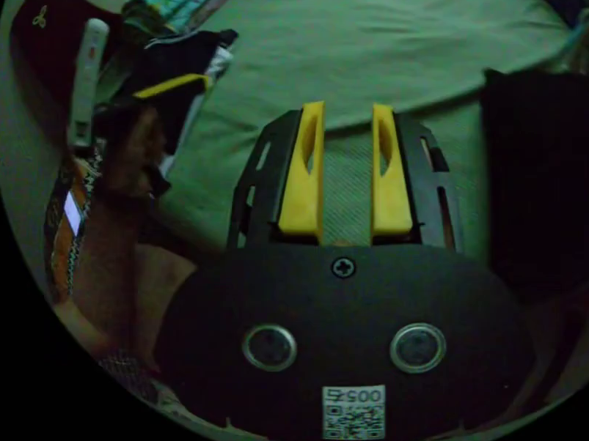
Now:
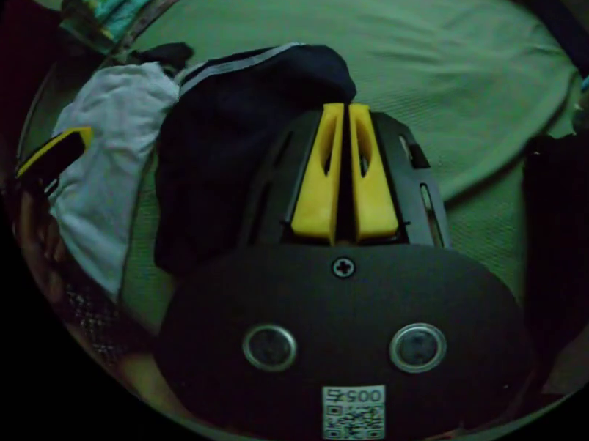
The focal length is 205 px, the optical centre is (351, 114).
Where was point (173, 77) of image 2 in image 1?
[223, 49]
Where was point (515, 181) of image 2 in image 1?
[474, 112]
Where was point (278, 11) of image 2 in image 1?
[295, 8]
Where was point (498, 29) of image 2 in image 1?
[486, 7]
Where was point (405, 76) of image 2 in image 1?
[381, 41]
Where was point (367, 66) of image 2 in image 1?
[353, 36]
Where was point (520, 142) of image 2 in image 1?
[481, 83]
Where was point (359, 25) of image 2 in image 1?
[353, 12]
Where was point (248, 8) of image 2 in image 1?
[274, 7]
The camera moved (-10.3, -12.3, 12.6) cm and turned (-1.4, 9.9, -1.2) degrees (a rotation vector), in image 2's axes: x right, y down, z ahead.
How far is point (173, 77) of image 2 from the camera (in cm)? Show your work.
Same point in image 1: (223, 49)
Lens distortion: too large to triangulate
Depth ~ 25.6 cm
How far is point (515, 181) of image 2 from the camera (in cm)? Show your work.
Same point in image 1: (474, 112)
Lens distortion: too large to triangulate
Depth ~ 27.3 cm
